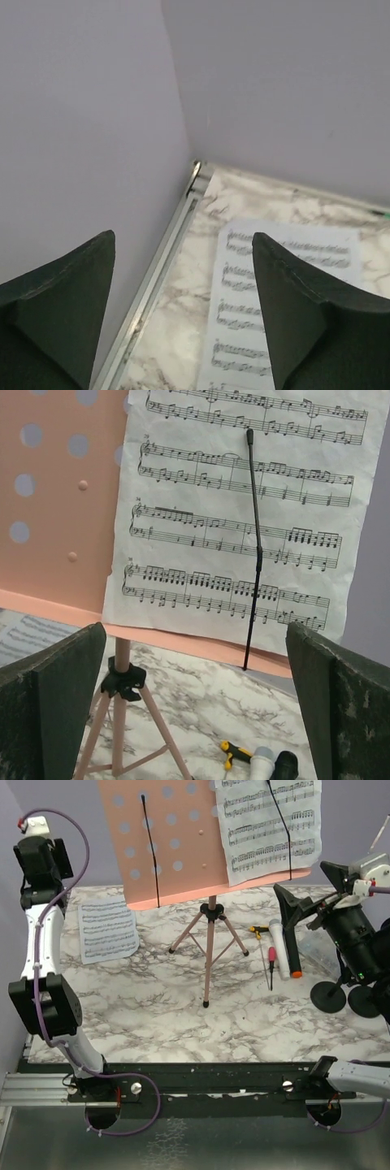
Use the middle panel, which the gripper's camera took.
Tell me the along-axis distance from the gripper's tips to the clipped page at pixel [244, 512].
approximately 14.5 cm
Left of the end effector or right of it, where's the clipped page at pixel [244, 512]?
right
